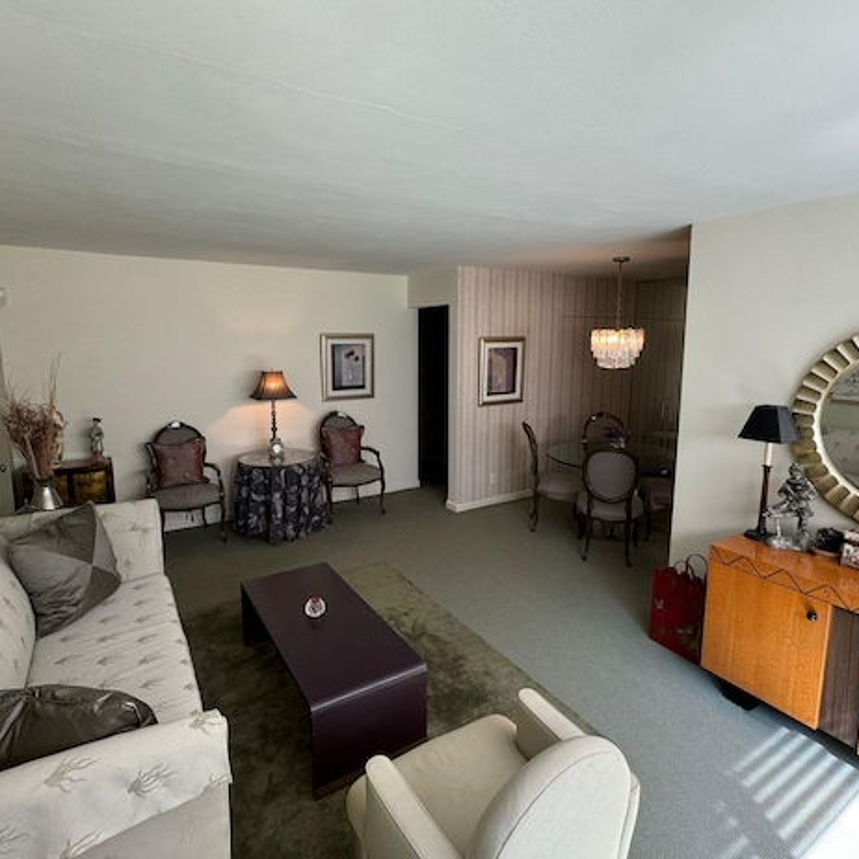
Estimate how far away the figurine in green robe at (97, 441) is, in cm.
416.4
